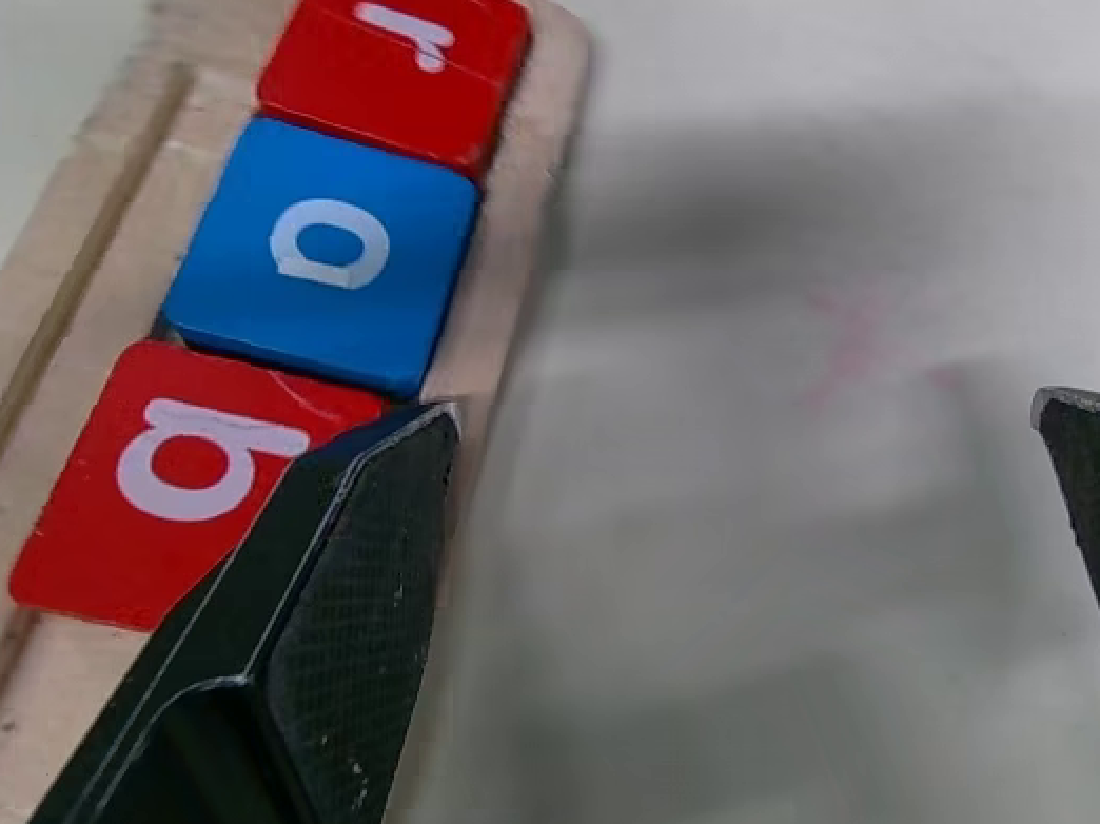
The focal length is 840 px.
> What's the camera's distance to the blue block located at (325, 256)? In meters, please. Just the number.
0.104
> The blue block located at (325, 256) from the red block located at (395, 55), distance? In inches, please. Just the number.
1.3
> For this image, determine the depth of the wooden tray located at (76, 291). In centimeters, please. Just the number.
10.2
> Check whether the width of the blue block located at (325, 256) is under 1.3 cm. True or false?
false
